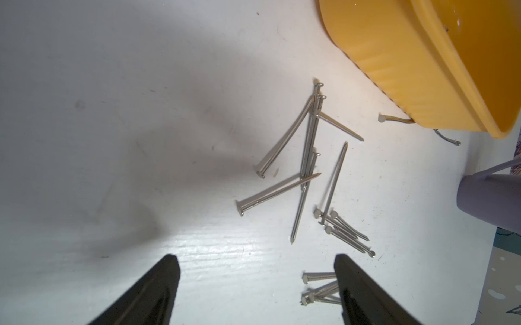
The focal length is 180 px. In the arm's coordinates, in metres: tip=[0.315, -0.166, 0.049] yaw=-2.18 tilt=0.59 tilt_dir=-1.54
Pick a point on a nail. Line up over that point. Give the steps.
Nail: at (250, 204)
Where the gripper would land: (232, 229)
Gap right in the image ≈ 0.013 m
Gap up in the image ≈ 0.015 m
Image right, in the arm's axes = (cos(yaw), sin(yaw)) = (cos(-2.18), sin(-2.18)) = (-0.572, -0.820)
Image up, in the arm's axes = (-sin(yaw), cos(yaw)) = (0.820, -0.572)
Move = gap right × image right + gap up × image up = 0.013 × (-0.572, -0.820) + 0.015 × (0.820, -0.572) = (0.005, -0.019) m
Target = tip + move = (0.315, -0.166) + (0.005, -0.019) = (0.320, -0.185) m
Length of the move = √(0.005² + (-0.019)²) = 0.01965 m
Lined up before the move (within 0.02 m)? 0.01965 < 0.02, so yes
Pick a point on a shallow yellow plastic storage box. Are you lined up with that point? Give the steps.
Shallow yellow plastic storage box: at (438, 51)
Where the gripper would land: (232, 229)
Gap right in the image ≈ 0.119 m
Gap up in the image ≈ 0.111 m
Image right, in the arm's axes = (cos(yaw), sin(yaw)) = (cos(-2.18), sin(-2.18)) = (-0.572, -0.820)
Image up, in the arm's axes = (-sin(yaw), cos(yaw)) = (0.820, -0.572)
Move = gap right × image right + gap up × image up = 0.119 × (-0.572, -0.820) + 0.111 × (0.820, -0.572) = (0.023, -0.161) m
Target = tip + move = (0.315, -0.166) + (0.023, -0.161) = (0.338, -0.327) m
Length of the move = √(0.023² + (-0.161)²) = 0.163 m
Lined up (within 0.02 m)? 0.163 ≥ 0.02, so no
